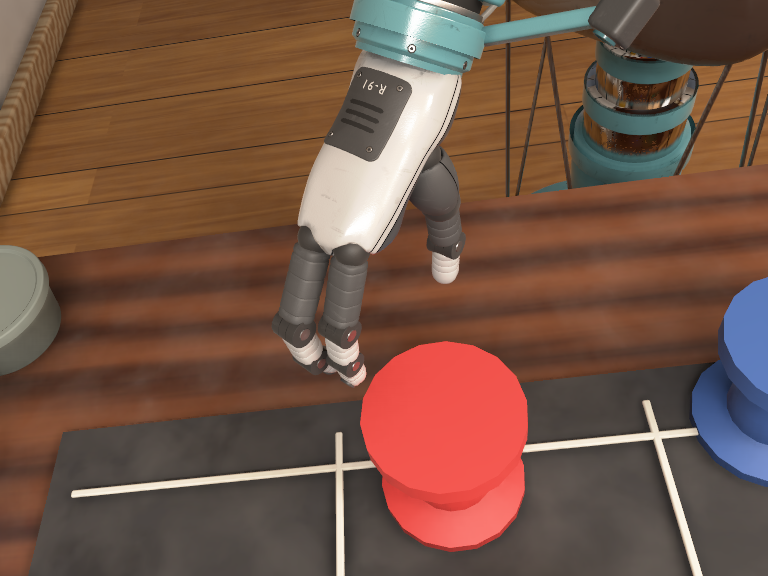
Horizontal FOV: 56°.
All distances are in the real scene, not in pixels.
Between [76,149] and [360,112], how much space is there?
200.9 cm

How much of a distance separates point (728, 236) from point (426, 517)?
1.048 feet

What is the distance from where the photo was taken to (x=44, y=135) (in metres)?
2.171

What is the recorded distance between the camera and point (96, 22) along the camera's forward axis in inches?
99.12

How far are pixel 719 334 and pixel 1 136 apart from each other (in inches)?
83.59

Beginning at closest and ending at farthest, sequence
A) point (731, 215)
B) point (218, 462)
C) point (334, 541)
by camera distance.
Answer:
point (334, 541) → point (218, 462) → point (731, 215)

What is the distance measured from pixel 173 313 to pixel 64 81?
2059 millimetres

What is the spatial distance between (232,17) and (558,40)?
3.524 ft

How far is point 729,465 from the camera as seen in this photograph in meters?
0.438

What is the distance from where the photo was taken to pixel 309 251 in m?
0.343

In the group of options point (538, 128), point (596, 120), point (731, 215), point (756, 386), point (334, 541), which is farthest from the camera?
point (538, 128)

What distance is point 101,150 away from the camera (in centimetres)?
209.2

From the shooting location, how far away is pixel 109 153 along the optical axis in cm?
207.9

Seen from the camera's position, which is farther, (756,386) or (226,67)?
(226,67)

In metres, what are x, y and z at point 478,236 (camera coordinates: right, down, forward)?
(0.077, -0.042, 0.589)

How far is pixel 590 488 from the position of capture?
0.448 meters

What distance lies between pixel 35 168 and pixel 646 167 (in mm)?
1752

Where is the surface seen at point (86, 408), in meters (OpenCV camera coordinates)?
(-0.221, 0.090, 0.540)

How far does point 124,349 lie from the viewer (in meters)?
0.569

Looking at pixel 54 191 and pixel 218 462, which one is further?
pixel 54 191

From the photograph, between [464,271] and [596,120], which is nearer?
[464,271]

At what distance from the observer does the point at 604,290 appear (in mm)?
541

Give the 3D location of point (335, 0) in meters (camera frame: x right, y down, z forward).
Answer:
(-0.160, -0.949, 2.398)
